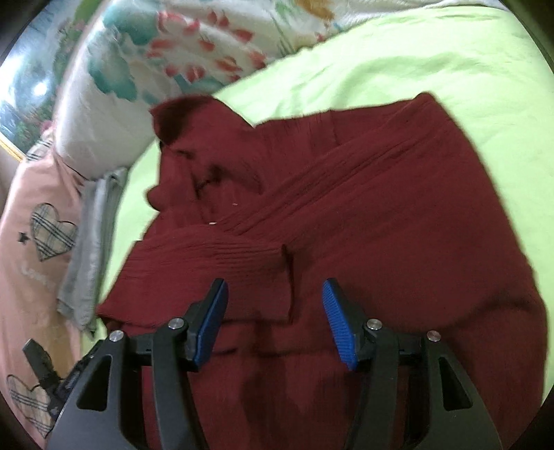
**Depth-wise, pixel (118, 122) or pixel (226, 59): which comes first?**
Pixel (226, 59).

**Is pixel (271, 385) less than 50 mm from the camera?**
Nope.

**For this image, determine the depth of pixel (363, 369).**
Approx. 62 mm.

**How far is pixel (287, 225) from me, looking through this camera?**
Approx. 167 mm.

**If I'm looking through this camera, how far away is pixel (124, 248)?**
Approx. 374 mm.

**What's the 3D distance pixel (271, 385) to pixel (363, 369)?**
Approx. 91 mm.

